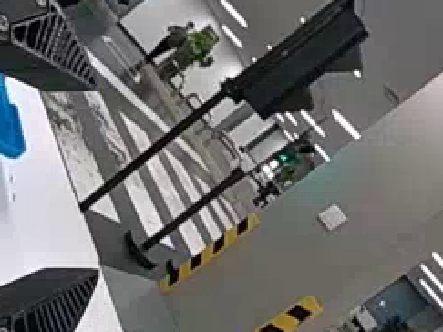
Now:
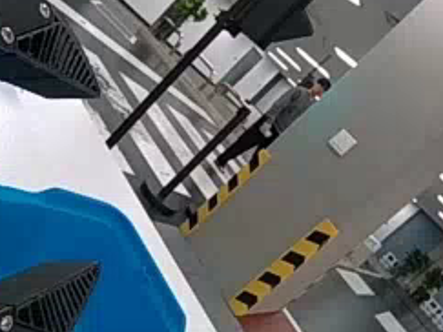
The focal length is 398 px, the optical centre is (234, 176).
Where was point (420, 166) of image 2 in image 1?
[407, 250]
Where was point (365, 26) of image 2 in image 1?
[365, 97]
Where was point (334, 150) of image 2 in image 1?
[324, 224]
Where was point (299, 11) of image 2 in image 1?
[302, 88]
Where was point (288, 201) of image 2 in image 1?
[273, 270]
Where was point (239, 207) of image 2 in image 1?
[222, 269]
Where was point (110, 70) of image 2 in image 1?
[110, 109]
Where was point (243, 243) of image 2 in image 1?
[222, 308]
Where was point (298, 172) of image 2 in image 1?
[285, 241]
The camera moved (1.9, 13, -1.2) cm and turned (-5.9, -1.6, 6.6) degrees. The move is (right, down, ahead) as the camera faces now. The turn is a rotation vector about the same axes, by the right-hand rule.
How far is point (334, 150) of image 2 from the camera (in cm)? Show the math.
In image 1: (324, 224)
Lens distortion: small
Without the rotation = (324, 224) rotated by (5.9, 1.6, -6.6) degrees = (338, 172)
Parallax in y = 172 - 150 = 22 px
Pixels from centre = 172 - 176 = -4 px
Depth = (focal length · move down - pixels from centre · move ahead) / parallax = (398 · 13 - (-4) · (-1.2)) / 22 = (5174 - 4.8) / 22 = 5169.2 / 22 = 235.0 cm
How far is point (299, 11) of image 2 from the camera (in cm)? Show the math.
In image 1: (302, 88)
Lens distortion: small
Without the rotation = (302, 88) rotated by (5.9, 1.6, -6.6) degrees = (302, 35)
Parallax in y = 35 - 11 = 24 px
Pixels from centre = 35 - 176 = -141 px
Depth = (focal length · move down - pixels from centre · move ahead) / parallax = (398 · 13 - (-141) · (-1.2)) / 24 = (5174 - 169.2) / 24 = 5004.8 / 24 = 208.5 cm
